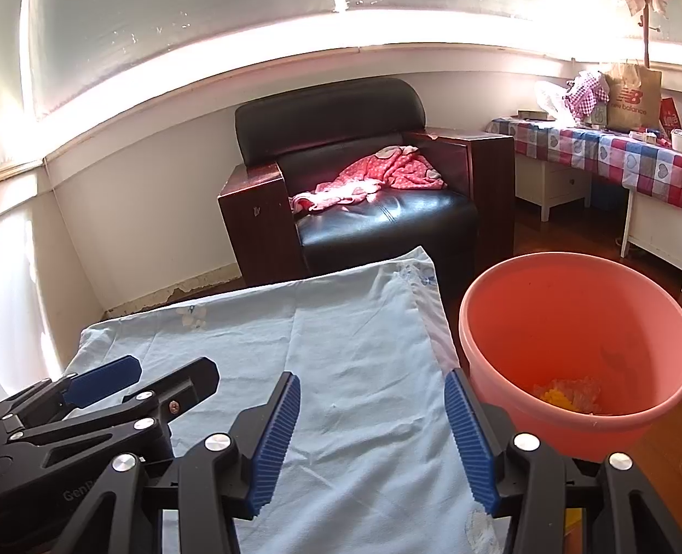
Of the pair point (552, 224) and point (593, 171), the one farther out is point (552, 224).
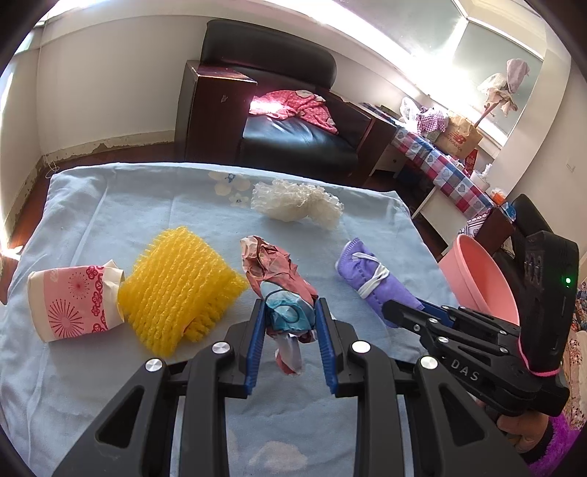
Of the pair point (120, 201) and point (447, 258), the one farther out is point (447, 258).
